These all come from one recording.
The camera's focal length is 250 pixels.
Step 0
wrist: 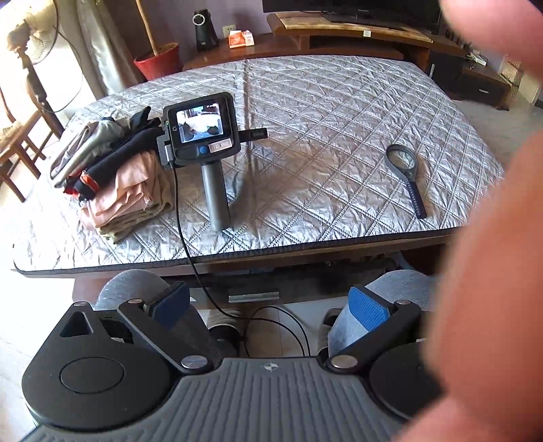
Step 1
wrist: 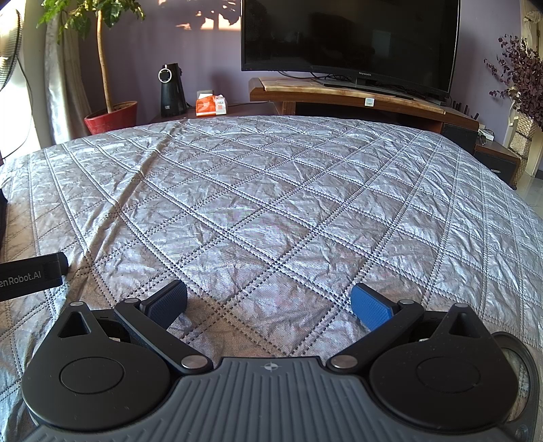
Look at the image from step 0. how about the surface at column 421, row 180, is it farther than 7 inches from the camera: Yes.
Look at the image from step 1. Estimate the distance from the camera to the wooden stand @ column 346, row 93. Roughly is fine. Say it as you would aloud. Thirty-two inches.
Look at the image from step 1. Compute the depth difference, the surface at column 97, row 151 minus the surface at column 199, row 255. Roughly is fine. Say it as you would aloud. Seven inches.
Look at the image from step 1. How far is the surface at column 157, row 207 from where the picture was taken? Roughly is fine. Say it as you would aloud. Eight inches.
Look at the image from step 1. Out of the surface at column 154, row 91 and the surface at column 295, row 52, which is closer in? The surface at column 295, row 52.
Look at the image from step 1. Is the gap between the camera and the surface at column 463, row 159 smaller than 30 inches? Yes.
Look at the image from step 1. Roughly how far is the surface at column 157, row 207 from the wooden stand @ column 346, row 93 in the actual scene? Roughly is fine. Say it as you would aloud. Thirty-four inches.
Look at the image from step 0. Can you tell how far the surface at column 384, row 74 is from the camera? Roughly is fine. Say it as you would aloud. Twenty-four inches.
